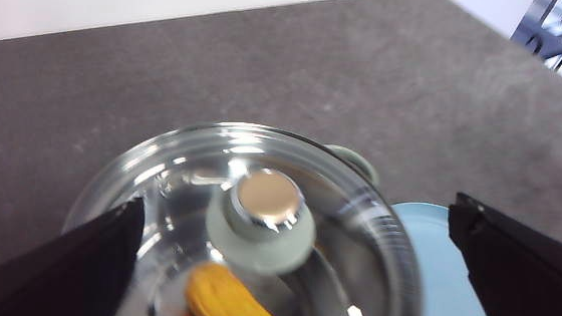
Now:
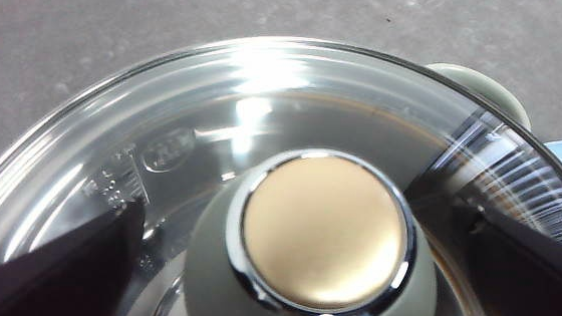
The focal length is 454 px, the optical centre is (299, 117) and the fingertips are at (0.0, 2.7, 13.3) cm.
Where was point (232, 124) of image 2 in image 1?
[217, 172]
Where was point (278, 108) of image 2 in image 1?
[242, 165]
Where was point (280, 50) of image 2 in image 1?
[246, 131]
